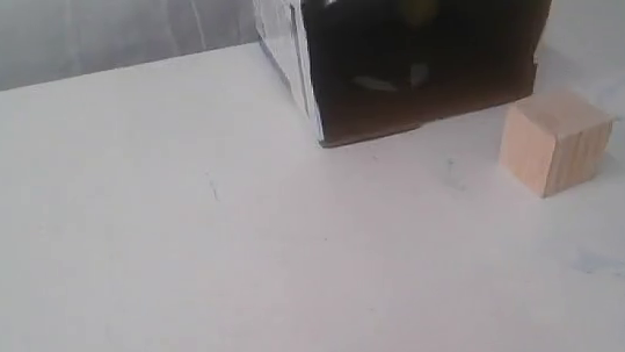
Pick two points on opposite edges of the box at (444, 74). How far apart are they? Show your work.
Actual span ~ 26.8 cm
Edge pixels: (281, 74), (535, 74)
Span in the image = 535 - 281 = 254 px
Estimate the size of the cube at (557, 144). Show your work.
Actual span ~ 8.9 cm
Edge pixels: (508, 112), (596, 170)
Span in the image = sqrt((596 - 508)**2 + (170 - 112)**2) = 105 px
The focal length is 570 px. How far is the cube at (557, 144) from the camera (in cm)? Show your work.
Depth = focal length * actual span / span in the image = 570 * 8.9 / 105 = 48.3 cm
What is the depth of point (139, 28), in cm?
69.8
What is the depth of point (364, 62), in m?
0.519
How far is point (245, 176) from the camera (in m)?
0.533
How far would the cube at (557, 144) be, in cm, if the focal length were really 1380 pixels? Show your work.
Depth = focal length * actual span / span in the image = 1380 * 8.9 / 105 = 117.0 cm
